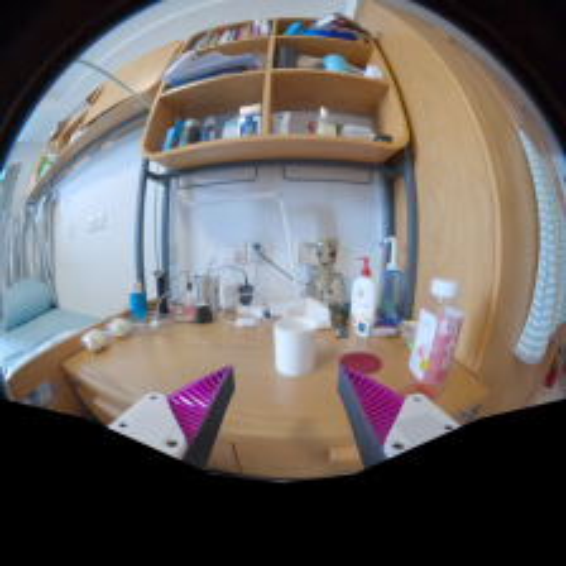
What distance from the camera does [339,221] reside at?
75.8 centimetres

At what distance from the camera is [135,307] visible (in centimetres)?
53.4

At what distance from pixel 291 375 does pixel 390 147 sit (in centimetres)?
61.1

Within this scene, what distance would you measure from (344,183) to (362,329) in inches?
20.73

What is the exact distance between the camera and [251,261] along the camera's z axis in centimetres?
78.9

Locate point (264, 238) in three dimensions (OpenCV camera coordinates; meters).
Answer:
(-0.071, -0.155, 0.777)

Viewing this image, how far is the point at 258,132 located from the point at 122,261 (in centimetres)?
90.6

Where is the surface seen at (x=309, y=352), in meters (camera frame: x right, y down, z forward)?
(0.044, 0.120, 0.365)

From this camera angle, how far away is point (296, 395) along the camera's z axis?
0.31 metres

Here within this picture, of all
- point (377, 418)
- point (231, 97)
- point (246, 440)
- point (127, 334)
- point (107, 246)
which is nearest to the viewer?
point (377, 418)

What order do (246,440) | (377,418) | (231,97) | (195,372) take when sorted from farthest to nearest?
(231,97), (195,372), (246,440), (377,418)

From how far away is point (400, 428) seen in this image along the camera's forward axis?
0.07 metres

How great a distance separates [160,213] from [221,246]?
315 mm

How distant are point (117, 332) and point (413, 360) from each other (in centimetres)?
63.1

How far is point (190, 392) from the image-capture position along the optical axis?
0.11 m

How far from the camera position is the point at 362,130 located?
0.47 m

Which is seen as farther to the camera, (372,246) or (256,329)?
(372,246)

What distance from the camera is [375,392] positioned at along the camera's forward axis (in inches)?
4.20

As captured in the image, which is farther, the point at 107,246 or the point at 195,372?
the point at 107,246

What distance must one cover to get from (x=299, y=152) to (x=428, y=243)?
17.89 inches

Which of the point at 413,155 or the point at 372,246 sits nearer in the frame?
the point at 413,155

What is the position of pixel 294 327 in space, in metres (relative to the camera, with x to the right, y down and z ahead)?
(0.020, 0.085, 0.412)

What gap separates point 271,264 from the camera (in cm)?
78.3
